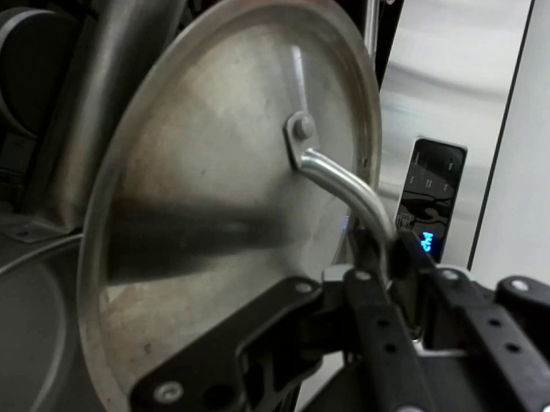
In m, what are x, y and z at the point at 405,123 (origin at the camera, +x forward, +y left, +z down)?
(0.565, -0.180, -0.114)

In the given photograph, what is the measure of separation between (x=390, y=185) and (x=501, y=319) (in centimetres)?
47.2

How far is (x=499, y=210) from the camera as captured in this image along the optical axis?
0.531 m

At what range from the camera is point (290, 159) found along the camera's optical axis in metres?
0.174

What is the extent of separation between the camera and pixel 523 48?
0.563m

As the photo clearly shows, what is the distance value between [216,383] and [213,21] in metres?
0.102

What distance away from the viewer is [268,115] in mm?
162

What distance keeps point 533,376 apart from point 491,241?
509 millimetres

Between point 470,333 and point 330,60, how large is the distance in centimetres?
12.9

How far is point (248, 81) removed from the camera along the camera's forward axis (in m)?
0.151

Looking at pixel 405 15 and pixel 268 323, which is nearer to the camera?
pixel 268 323

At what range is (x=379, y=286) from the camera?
119 millimetres

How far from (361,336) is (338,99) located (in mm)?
128

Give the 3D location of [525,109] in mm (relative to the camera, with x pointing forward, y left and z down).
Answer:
(564, -350, -135)

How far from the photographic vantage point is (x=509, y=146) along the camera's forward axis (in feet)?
1.812

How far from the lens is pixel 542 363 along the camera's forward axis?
0.256ft

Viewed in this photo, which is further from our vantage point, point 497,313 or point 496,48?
point 496,48

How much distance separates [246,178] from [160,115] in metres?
0.043

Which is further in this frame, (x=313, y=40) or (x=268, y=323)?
(x=313, y=40)

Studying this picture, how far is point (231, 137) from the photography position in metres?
0.153

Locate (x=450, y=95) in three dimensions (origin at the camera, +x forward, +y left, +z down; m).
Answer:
(0.562, -0.240, -0.153)

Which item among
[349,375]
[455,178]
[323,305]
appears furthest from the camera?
[455,178]

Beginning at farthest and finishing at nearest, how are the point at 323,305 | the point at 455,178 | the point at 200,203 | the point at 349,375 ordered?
the point at 455,178
the point at 200,203
the point at 323,305
the point at 349,375
